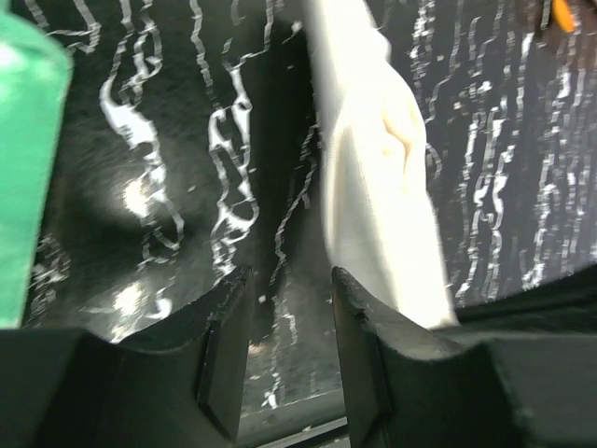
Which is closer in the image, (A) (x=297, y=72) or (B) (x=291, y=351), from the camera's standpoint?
(A) (x=297, y=72)

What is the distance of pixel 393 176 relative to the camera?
168 mm

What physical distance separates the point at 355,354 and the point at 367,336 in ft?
0.049

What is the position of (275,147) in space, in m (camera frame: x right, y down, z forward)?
(-0.015, -0.051, 0.230)

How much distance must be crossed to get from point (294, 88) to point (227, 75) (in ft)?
0.153

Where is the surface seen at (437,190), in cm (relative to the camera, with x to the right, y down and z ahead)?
(12.8, -3.4, 33.9)

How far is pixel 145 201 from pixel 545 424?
19.0 cm

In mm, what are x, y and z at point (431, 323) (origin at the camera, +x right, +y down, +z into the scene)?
(58, 42, 159)

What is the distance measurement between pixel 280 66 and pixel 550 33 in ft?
1.332

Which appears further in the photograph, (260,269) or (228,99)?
(260,269)

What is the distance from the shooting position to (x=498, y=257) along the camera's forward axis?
429mm

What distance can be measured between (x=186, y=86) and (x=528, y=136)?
1.373 ft

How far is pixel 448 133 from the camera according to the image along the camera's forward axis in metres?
0.338

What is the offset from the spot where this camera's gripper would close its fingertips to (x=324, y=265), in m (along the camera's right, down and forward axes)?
(0.020, 0.009, 0.118)

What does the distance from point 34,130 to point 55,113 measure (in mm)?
11

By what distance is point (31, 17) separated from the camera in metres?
0.152

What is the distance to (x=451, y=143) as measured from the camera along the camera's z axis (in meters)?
0.343

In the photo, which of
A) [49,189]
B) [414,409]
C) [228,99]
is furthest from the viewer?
[228,99]

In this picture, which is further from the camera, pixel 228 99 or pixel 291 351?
pixel 291 351

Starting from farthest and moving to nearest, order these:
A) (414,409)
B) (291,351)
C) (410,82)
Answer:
1. (410,82)
2. (291,351)
3. (414,409)

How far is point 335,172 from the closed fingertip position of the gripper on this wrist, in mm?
54

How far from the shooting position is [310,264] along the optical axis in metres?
0.260

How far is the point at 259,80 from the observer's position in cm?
21.8

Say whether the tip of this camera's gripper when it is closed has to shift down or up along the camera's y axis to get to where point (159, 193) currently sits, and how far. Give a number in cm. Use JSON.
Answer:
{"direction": "up", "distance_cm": 3.7}

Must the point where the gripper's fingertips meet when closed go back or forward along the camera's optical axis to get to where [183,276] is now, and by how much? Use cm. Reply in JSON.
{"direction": "forward", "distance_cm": 5.7}

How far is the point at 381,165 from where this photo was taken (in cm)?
16.4

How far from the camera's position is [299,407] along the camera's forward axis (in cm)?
27.3
